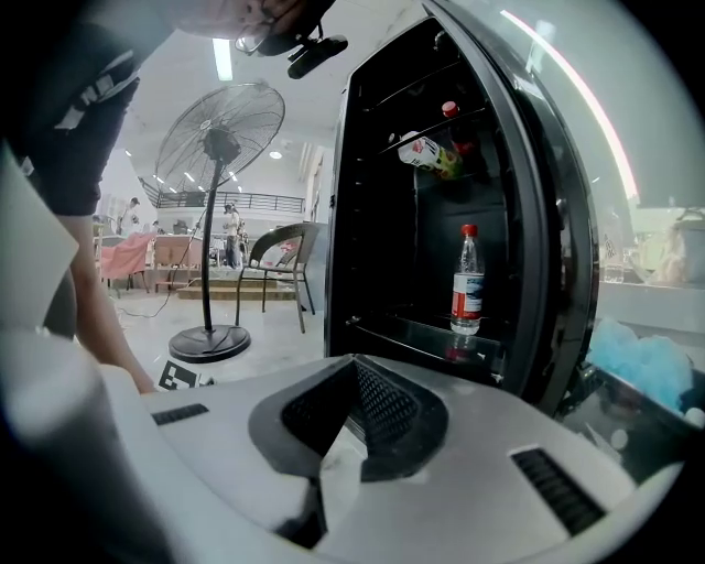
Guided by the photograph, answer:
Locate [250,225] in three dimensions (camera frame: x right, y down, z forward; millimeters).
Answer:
(-4296, -2146, 5897)

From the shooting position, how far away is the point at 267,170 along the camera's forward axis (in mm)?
5595

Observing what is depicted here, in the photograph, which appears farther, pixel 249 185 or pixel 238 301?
pixel 249 185

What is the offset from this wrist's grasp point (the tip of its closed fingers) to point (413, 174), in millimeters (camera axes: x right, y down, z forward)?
(212, -427, 419)

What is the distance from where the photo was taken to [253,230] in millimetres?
5988

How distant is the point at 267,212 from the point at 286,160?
2336 mm

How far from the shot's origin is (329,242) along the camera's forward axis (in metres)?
0.36

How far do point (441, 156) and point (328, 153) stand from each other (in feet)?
11.74

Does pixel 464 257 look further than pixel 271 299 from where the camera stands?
No

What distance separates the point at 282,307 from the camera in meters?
1.53

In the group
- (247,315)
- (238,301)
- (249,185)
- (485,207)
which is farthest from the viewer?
(249,185)

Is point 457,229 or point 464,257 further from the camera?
point 457,229

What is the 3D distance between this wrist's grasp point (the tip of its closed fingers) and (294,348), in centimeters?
76.8

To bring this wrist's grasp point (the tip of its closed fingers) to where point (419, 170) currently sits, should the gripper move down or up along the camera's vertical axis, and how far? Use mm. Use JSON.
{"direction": "up", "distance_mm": 440}

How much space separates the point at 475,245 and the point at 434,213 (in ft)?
0.77

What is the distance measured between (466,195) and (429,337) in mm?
414

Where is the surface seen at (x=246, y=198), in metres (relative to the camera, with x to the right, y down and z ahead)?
(-4.577, -3.292, 5.757)

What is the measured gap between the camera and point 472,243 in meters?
0.30

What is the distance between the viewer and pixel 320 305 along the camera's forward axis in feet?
4.96

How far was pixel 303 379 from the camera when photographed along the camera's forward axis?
3.09 inches

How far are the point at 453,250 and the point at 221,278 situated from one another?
8.265 ft

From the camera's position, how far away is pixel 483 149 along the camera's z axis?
340mm

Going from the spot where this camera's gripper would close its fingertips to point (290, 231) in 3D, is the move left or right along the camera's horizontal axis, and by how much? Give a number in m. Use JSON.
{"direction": "left", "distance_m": 0.389}

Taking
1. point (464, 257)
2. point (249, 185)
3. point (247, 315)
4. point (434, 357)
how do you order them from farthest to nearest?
1. point (249, 185)
2. point (247, 315)
3. point (464, 257)
4. point (434, 357)

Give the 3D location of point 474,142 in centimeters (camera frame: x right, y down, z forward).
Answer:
(27.0, -31.2, 26.9)

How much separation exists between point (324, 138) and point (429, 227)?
3192mm

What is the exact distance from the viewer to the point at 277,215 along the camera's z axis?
6.49m
